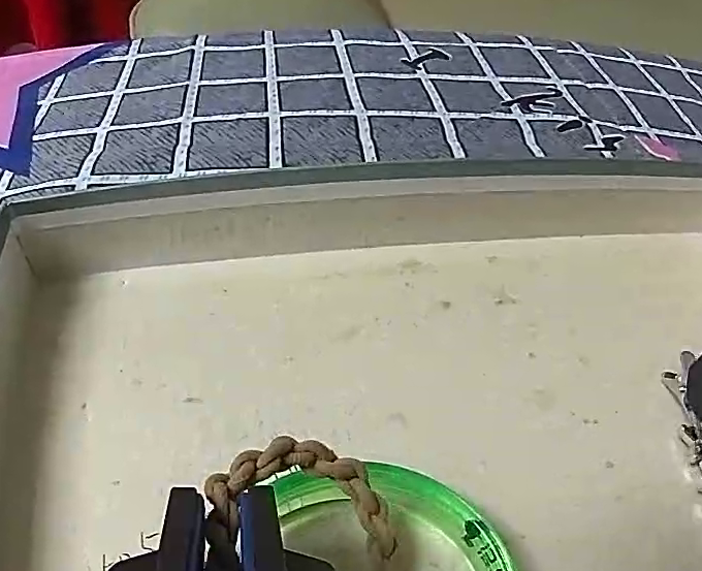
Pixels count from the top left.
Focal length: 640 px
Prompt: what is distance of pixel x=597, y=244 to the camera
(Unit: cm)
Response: 23.7 cm

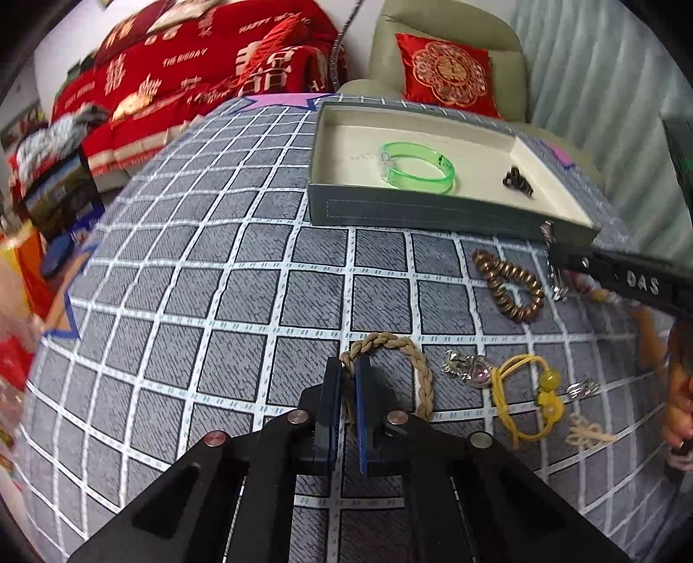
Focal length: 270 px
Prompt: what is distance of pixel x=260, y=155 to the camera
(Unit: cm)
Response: 24.8 cm

